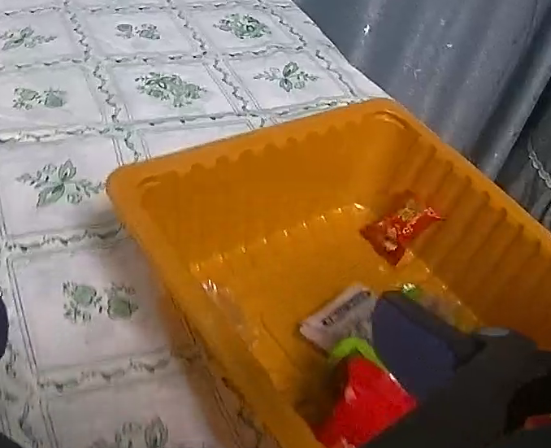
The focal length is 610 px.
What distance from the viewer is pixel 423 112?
1.383 metres

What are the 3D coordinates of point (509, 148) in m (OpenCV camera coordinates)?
(0.578, -0.170, 1.409)

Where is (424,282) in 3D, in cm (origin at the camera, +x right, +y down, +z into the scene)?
(9.6, 3.8, 38.1)

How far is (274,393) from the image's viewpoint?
8.85 inches

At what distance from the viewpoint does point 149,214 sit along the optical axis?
0.298m

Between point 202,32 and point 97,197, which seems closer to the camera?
point 97,197

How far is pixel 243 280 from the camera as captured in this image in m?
0.343

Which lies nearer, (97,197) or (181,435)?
(181,435)

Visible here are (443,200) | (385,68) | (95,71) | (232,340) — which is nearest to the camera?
(232,340)

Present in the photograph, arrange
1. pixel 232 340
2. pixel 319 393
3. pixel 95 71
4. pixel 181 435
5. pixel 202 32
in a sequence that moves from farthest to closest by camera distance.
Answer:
pixel 202 32
pixel 95 71
pixel 319 393
pixel 181 435
pixel 232 340

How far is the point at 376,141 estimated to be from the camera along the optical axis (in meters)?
0.396

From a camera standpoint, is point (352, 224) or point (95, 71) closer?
point (352, 224)

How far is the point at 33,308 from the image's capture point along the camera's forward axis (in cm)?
29.0

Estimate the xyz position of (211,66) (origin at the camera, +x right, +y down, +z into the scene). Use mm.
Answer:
(-52, -130, 488)

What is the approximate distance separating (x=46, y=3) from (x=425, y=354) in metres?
0.497

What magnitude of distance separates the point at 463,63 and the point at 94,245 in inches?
45.27

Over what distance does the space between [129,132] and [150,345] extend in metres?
0.167

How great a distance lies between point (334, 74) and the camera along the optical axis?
51.7 centimetres

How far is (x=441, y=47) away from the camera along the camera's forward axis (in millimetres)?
1273

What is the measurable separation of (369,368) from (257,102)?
265 mm

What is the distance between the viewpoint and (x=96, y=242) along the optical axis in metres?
0.331

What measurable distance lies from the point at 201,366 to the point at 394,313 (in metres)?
0.181

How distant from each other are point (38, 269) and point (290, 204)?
153 mm
